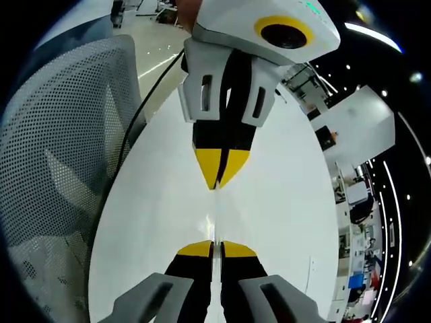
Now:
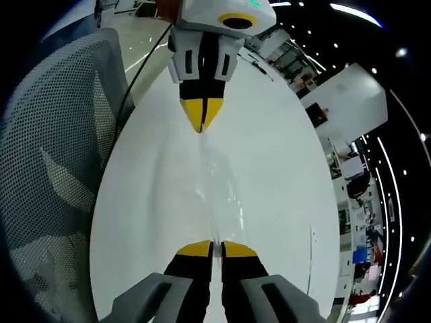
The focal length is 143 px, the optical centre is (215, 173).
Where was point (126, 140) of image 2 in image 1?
[135, 157]
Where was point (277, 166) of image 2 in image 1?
[284, 193]
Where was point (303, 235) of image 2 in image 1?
[301, 262]
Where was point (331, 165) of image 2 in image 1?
[336, 188]
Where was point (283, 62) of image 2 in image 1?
[295, 81]
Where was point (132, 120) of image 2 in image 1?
[142, 136]
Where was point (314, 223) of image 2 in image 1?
[314, 250]
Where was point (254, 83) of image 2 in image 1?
hidden
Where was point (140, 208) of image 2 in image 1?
[144, 229]
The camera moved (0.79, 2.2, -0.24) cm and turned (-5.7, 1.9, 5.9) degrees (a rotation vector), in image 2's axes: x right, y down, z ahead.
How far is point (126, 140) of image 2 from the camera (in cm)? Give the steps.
In image 1: (135, 157)
Lens distortion: too large to triangulate
Depth by eye ≈ 18.8 cm
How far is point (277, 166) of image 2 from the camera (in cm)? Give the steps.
In image 1: (284, 193)
Lens distortion: too large to triangulate
Depth by eye ≈ 39.3 cm
